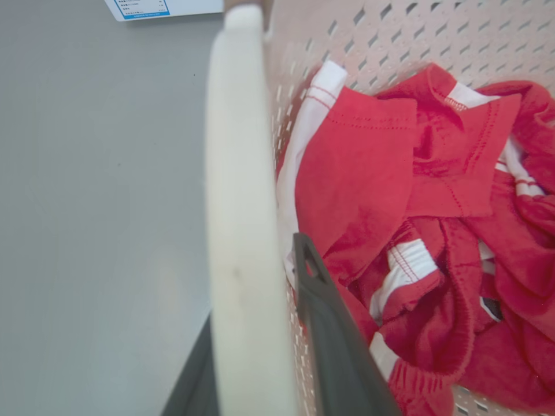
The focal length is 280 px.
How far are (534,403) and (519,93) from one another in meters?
0.167

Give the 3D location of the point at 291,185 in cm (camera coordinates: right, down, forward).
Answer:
(0.6, -1.0, 11.9)

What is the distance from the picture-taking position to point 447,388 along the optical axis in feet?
0.399

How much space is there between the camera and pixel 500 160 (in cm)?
17.4

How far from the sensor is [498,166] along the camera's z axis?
0.173m

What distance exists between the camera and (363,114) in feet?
0.458

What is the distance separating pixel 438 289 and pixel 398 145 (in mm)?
79

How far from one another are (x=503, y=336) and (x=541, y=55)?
0.164 m

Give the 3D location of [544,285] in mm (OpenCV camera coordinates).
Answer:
(139, 40, 136)

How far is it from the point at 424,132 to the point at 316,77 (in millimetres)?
70

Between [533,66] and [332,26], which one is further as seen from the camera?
[533,66]

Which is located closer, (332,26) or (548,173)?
(332,26)

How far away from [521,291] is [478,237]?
3.6 cm

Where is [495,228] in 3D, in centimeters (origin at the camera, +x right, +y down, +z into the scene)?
(12.1, 1.1, 15.0)

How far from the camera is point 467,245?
0.152 m

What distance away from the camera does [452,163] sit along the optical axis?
0.147 meters

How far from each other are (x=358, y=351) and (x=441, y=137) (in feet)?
0.424

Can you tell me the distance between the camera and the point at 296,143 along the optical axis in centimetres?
12.0

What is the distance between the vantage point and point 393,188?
13.5 centimetres

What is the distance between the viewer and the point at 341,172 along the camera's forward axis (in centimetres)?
13.2
